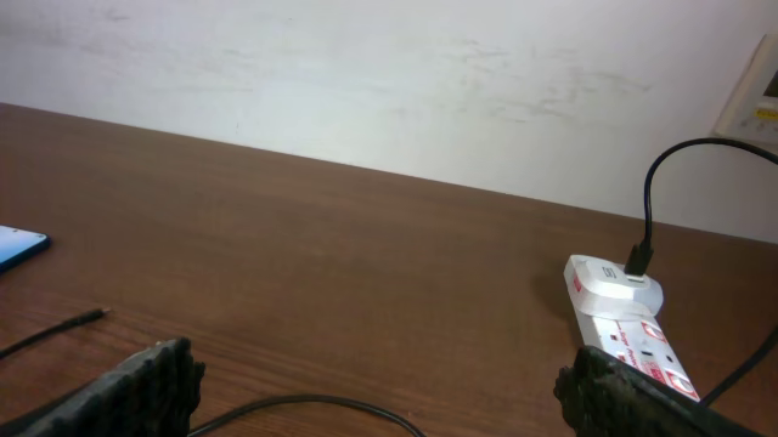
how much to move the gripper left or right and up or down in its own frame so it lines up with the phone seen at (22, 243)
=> It's 345 mm to the left and 105 mm down.
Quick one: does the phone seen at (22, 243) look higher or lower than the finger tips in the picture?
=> The phone seen at (22, 243) is higher in the picture.
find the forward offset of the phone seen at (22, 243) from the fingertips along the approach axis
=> Estimated 251 mm.
